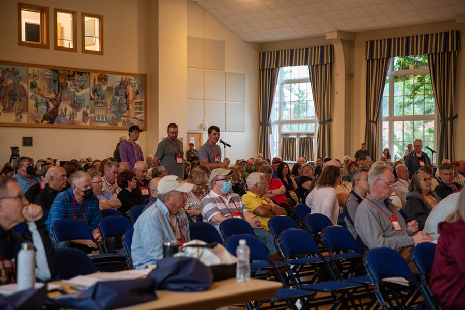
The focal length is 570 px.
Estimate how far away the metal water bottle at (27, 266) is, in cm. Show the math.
Opposite edges: (26, 242), (26, 289)
Real span ≈ 21.4 cm
Apparent span = 289 − 242 = 47 px
Distance from the camera = focal length × real span / apparent span = 570 × 21.4 / 47 = 259.5 cm
